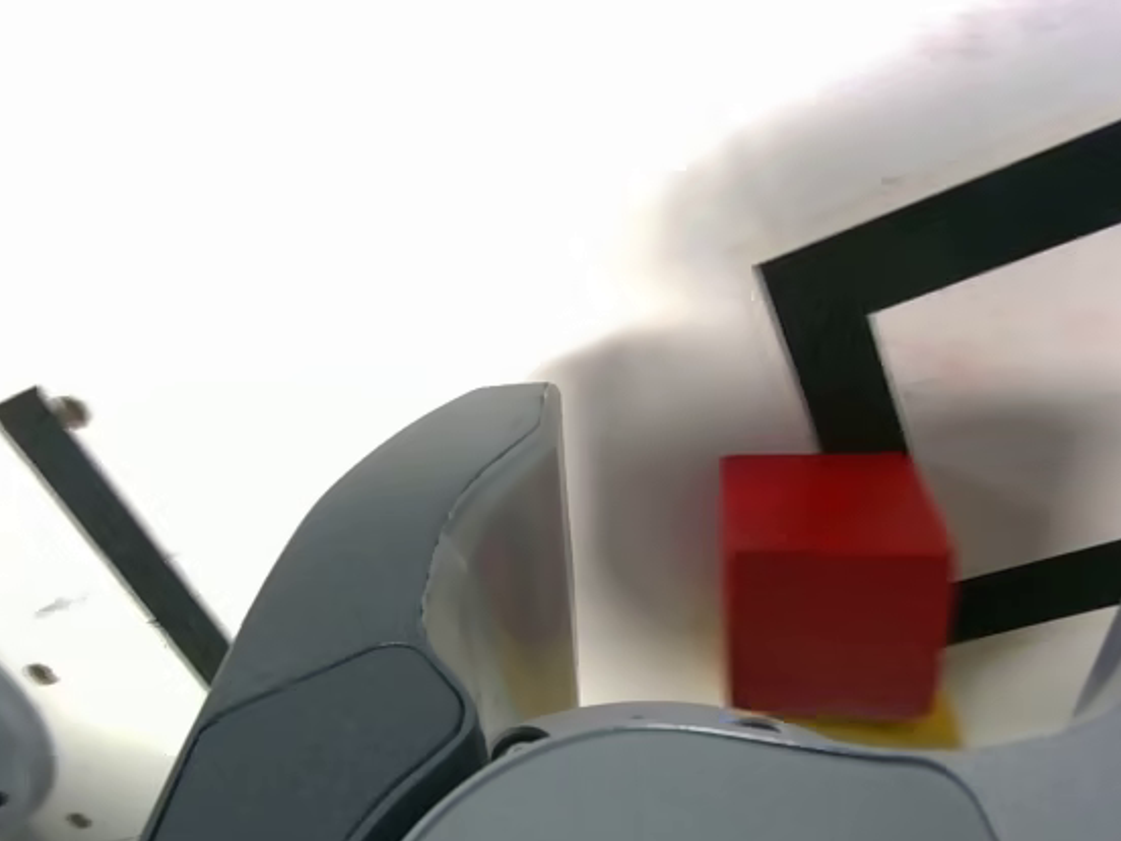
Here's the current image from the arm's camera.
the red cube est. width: 3.8 cm
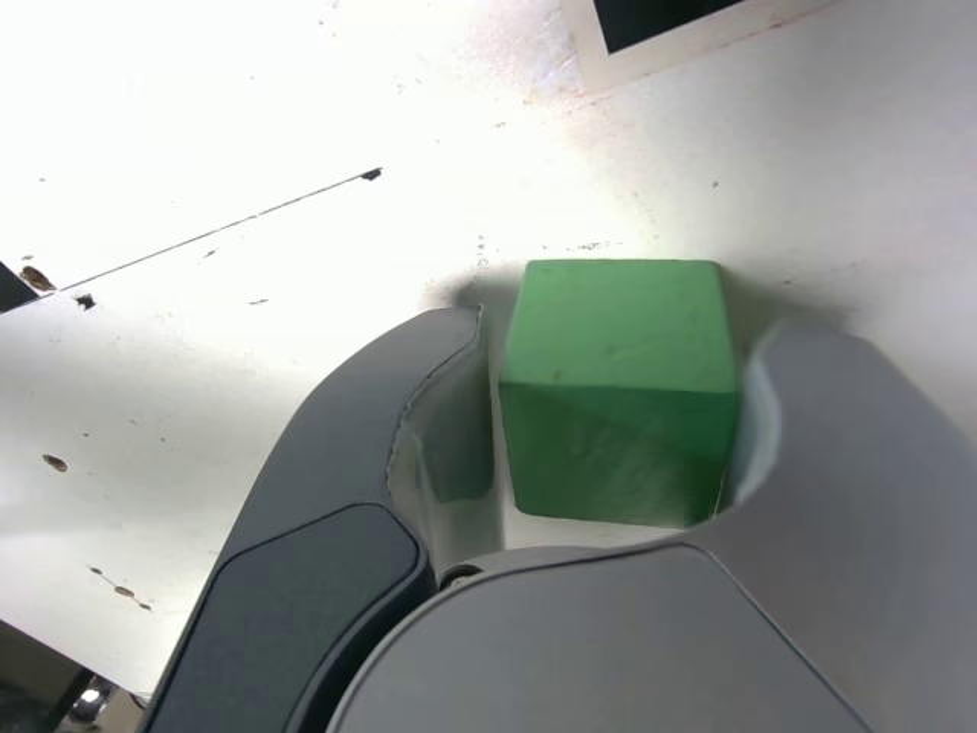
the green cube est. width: 3.8 cm
